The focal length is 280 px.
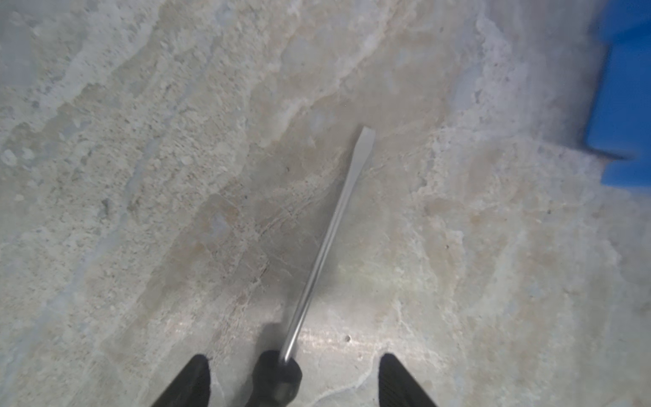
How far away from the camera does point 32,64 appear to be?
99 millimetres

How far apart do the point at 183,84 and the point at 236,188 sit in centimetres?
4.5

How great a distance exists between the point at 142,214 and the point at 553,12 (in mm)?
193

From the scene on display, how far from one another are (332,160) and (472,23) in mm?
80

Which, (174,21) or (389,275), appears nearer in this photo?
(174,21)

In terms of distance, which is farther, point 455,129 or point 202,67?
point 455,129

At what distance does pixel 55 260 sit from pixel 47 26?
88mm

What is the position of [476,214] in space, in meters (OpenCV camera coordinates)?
(0.068, 0.005, 0.140)

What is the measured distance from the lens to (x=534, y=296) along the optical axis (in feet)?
0.49

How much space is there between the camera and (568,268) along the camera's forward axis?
15.2cm

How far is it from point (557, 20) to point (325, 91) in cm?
10.4

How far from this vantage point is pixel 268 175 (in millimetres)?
121

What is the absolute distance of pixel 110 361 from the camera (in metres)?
0.12

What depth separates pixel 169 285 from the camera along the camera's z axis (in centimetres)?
11.9

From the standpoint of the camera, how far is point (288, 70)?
0.384ft

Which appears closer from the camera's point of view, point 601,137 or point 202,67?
point 202,67

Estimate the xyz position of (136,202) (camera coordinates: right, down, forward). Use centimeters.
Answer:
(-8.0, -0.1, 11.2)

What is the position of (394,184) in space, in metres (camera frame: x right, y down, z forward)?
(0.030, -0.008, 0.131)

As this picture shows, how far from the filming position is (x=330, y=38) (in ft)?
0.39

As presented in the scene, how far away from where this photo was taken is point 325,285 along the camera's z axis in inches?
5.19
